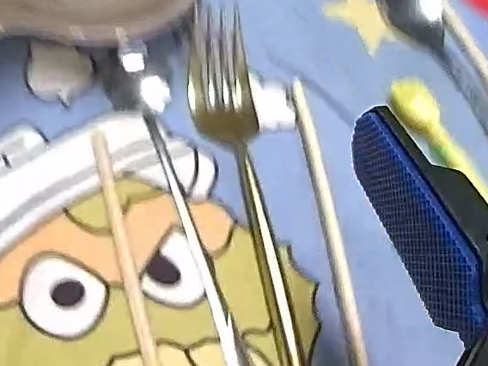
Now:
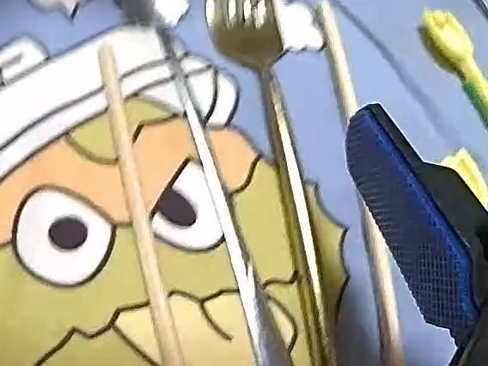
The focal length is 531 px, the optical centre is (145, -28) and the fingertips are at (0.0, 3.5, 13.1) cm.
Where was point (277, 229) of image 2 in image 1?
[253, 286]
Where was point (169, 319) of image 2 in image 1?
[158, 364]
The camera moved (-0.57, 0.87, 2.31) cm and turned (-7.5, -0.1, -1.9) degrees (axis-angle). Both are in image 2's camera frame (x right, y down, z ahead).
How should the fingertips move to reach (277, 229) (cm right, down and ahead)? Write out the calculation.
In image 1: (253, 286)
Lens distortion: noticeable, but triangulation still works here
Corrected for the turn = (253, 286) rotated by (7.5, 0.1, 1.9) degrees = (238, 202)
Shift in x = 238 − 277 = -39 px
Pixels from centre = 238 − 145 = 93 px
Depth = (focal length × move right − pixels from centre × move ahead) / shift = (531 × (-0.57) − 93 × 2.31) / (-39) = (-302.67 − 214.83) / (-39) = -517.5 / (-39) = 13.3 cm
Right of the camera ≈ 3.7 cm
Down from the camera ≈ 7.2 cm
Offset = (right, down, depth) − fingertips = (3.7, 7.2, 13.3) − (0.0, 3.5, 13.1) = (3.7, 3.7, 0.2) cm
If I closed now, would that point be between the fingertips? no
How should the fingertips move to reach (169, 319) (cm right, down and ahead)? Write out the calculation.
In image 1: (158, 364)
Lens distortion: too large to triangulate
Depth by eye ≈ 11.7 cm
Right of the camera ≈ 0.6 cm
Down from the camera ≈ 9.1 cm
Offset = (right, down, depth) − fingertips = (0.6, 9.1, 11.7) − (0.0, 3.5, 13.1) = (0.6, 5.6, -1.4) cm
If I closed now, would that point be between the fingertips? no
